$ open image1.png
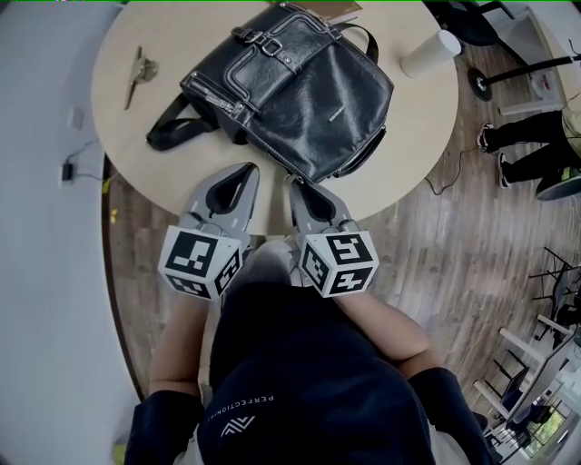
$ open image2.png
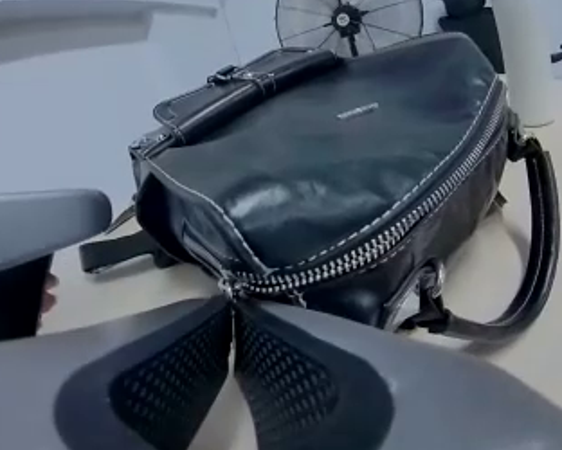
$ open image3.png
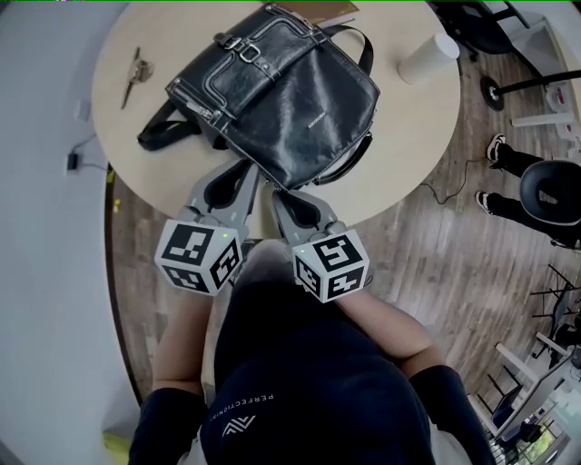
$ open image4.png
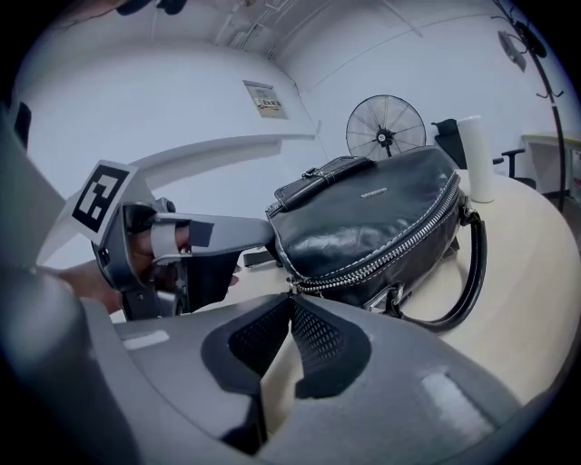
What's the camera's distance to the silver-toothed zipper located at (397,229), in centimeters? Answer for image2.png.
8.9 centimeters or so.

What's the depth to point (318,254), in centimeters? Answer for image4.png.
Depth: 8.6 centimeters.

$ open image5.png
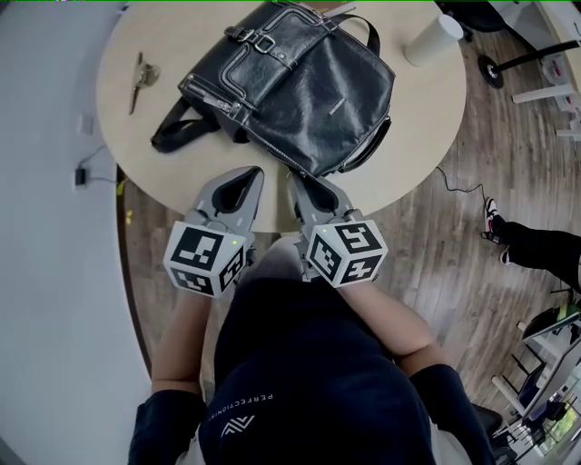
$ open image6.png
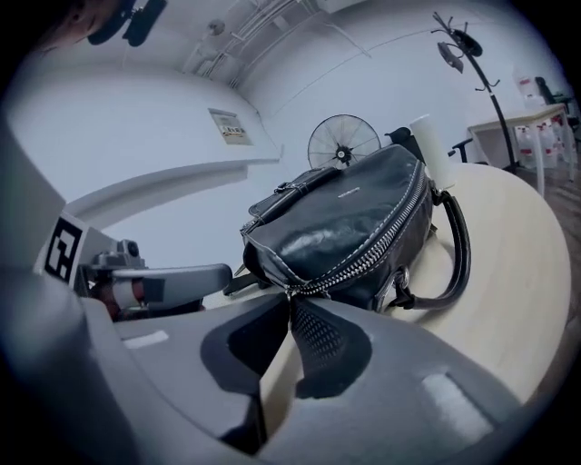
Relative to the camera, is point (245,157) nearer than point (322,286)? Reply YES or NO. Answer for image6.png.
NO.

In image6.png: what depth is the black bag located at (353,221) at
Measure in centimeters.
Approximately 8.4 centimeters.

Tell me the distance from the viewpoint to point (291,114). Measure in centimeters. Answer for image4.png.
The camera is 138.8 centimeters from point (291,114).

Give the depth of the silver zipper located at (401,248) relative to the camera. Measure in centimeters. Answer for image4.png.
The depth is 7.0 centimeters.

